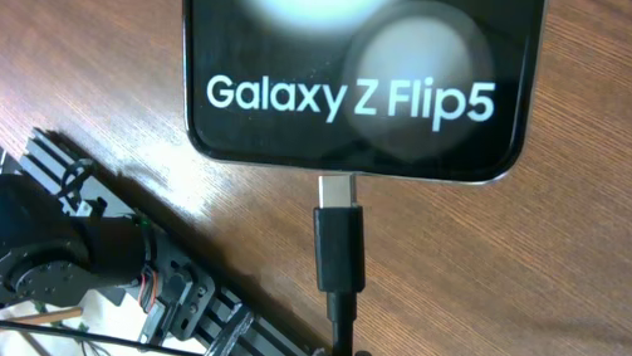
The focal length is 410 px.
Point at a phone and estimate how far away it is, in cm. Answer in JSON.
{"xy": [361, 83], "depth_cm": 7.6}
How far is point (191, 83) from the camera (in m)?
0.085
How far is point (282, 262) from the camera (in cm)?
36.0
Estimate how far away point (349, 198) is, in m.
0.087
